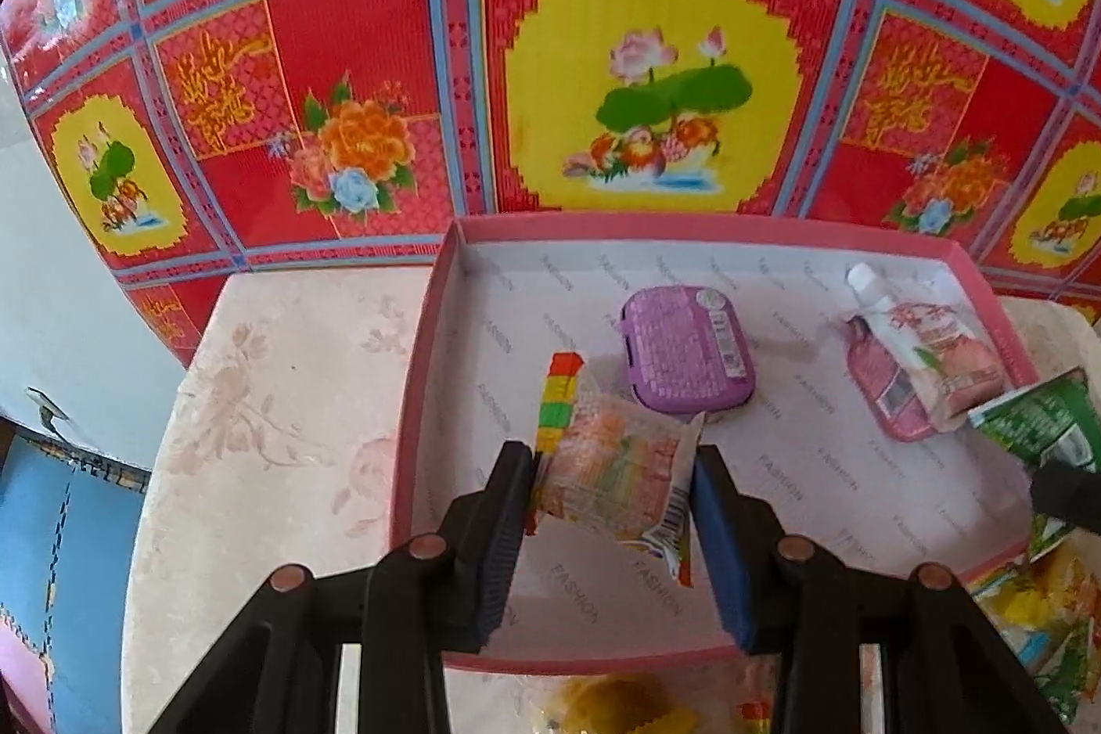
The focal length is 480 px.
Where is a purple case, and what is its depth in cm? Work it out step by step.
Pixel: (689, 361)
Endpoints: (627, 357), (745, 341)
Apparent size = √((745 - 627)² + (357 - 341)²) = 119 px
Real size ≈ 4.8 cm
Depth = focal length · real size / apparent size = 480 · 4.8 / 119 = 19.4 cm
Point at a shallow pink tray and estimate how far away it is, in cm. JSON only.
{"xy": [519, 287], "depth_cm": 21.6}
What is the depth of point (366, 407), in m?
0.175
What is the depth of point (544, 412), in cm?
12.1
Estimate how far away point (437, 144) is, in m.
0.177
